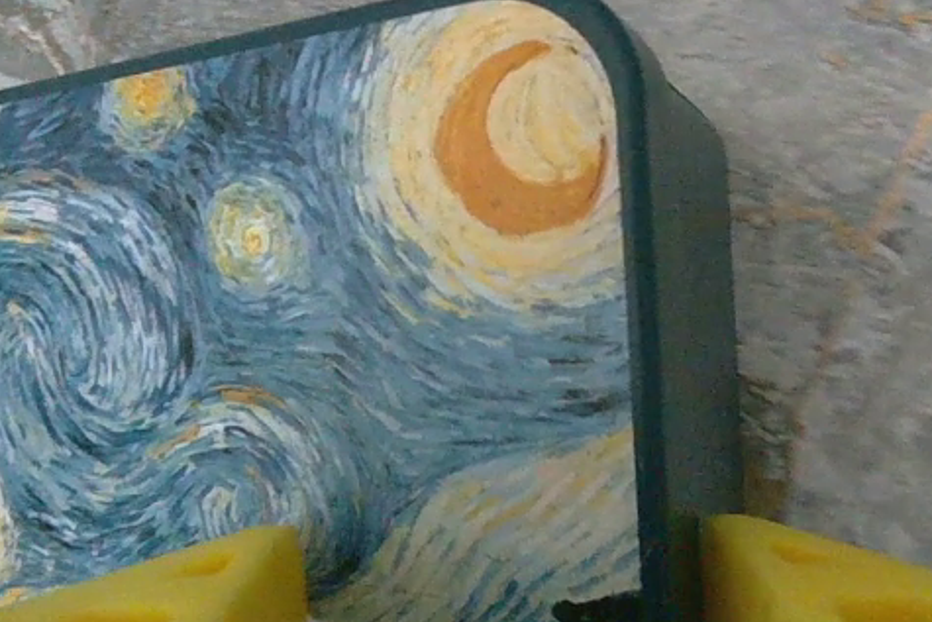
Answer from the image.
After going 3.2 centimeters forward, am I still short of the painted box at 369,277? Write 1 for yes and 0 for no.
0
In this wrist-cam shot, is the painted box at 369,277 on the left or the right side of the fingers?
The painted box at 369,277? left.
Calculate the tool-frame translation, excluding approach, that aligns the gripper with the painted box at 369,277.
Move 1.7 centimeters to the left and 3.0 centimeters up.
